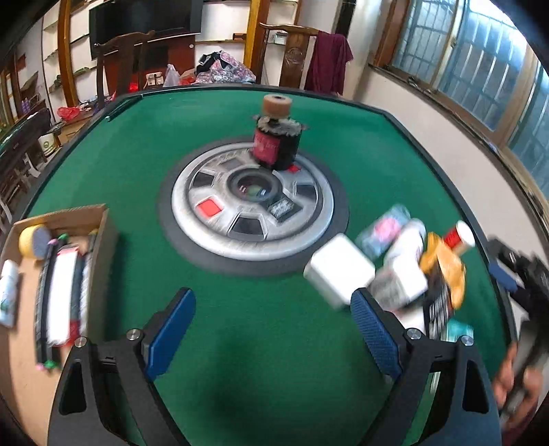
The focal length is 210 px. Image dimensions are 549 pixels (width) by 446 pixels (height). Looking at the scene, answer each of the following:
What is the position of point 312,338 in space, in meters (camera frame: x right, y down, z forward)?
(0.031, 0.087, 0.152)

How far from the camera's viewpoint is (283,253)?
0.640 feet

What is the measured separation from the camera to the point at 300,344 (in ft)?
0.487

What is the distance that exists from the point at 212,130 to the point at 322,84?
938mm

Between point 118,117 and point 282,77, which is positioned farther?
point 282,77

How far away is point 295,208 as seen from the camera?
0.231 meters

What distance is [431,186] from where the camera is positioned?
324mm

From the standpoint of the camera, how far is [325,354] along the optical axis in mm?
144

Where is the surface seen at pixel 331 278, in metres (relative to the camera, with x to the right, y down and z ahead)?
(0.046, 0.038, 0.160)

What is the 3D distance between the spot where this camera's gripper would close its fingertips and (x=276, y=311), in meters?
0.044

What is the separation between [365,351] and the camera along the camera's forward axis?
0.147 metres

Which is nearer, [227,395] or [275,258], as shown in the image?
[227,395]

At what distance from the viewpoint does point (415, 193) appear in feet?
0.968

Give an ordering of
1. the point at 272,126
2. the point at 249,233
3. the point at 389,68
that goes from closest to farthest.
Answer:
the point at 249,233
the point at 272,126
the point at 389,68

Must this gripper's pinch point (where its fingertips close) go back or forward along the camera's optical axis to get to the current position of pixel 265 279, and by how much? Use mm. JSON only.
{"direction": "forward", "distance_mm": 48}

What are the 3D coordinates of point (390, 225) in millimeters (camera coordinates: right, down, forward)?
(136, -6, 218)

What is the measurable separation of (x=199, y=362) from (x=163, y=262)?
0.093m

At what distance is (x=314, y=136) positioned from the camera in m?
0.344

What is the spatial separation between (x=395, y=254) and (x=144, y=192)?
284mm

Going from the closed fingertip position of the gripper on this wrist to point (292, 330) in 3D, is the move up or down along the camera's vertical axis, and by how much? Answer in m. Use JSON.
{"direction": "down", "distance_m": 0.045}

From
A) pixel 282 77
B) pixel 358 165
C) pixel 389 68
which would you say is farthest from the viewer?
pixel 389 68

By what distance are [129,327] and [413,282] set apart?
9.32 inches

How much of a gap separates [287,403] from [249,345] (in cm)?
5.6

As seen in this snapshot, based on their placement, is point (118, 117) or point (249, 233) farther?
point (118, 117)

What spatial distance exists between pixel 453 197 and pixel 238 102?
50.9 cm

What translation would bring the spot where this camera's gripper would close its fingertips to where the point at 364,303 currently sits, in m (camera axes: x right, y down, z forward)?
(0.045, 0.001, -0.038)

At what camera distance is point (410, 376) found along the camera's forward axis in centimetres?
4.4
